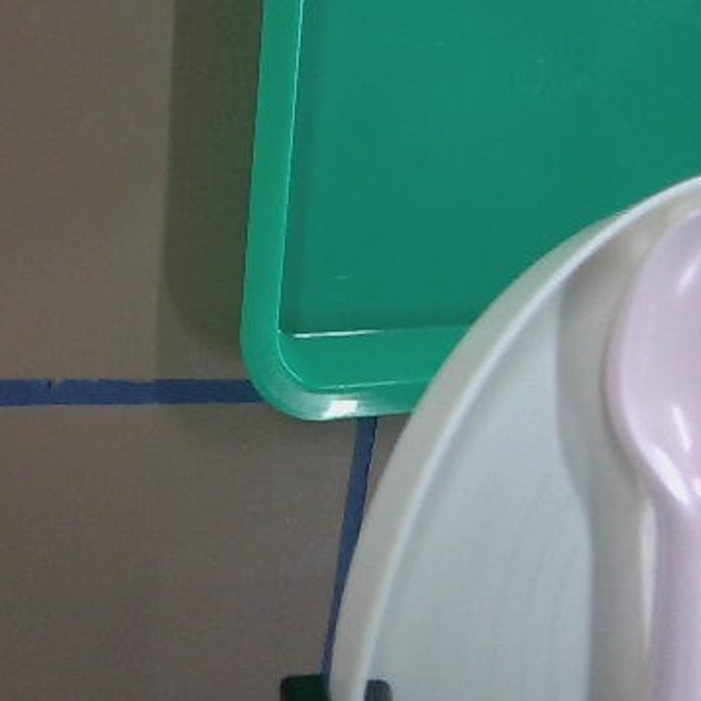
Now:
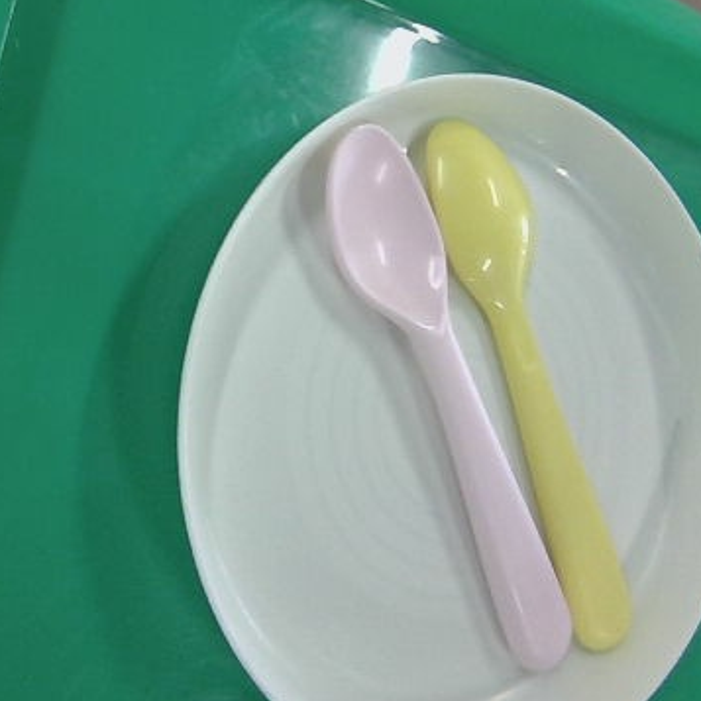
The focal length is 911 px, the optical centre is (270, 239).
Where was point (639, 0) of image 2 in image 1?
out of view
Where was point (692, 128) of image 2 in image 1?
out of view
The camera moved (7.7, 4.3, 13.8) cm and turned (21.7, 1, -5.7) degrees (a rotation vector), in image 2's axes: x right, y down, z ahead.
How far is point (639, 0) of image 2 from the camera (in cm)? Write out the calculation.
Same point in image 1: out of view, so can't triangulate
Depth ≈ 26.1 cm
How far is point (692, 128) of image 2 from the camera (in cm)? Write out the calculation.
Same point in image 1: out of view, so can't triangulate
Depth ≈ 30.4 cm
